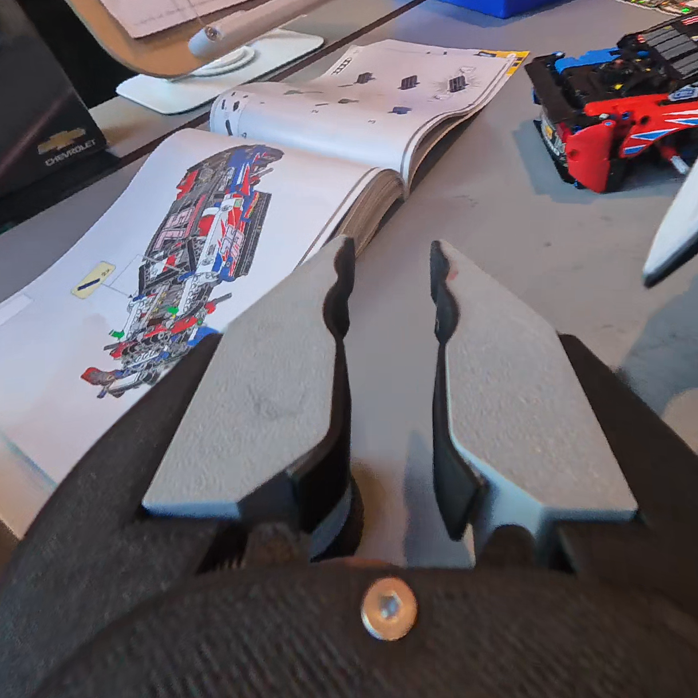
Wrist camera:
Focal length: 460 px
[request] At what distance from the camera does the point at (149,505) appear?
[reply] 7.0 cm
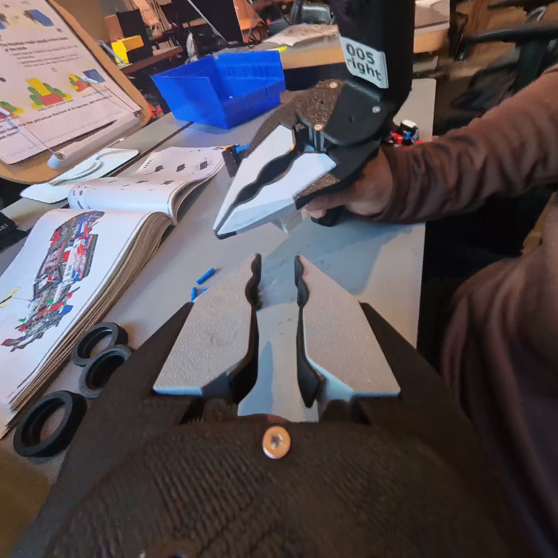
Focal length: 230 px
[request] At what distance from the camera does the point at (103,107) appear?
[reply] 45.8 cm
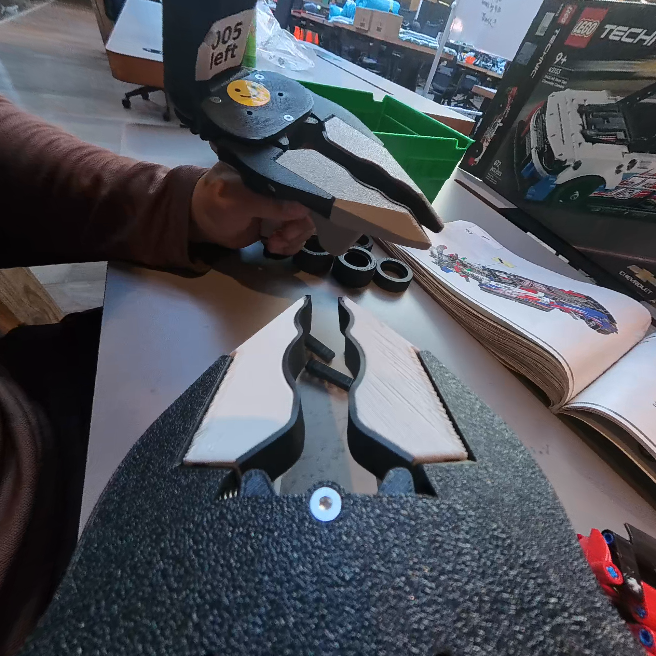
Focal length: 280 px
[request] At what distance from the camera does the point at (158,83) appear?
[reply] 42.9 cm
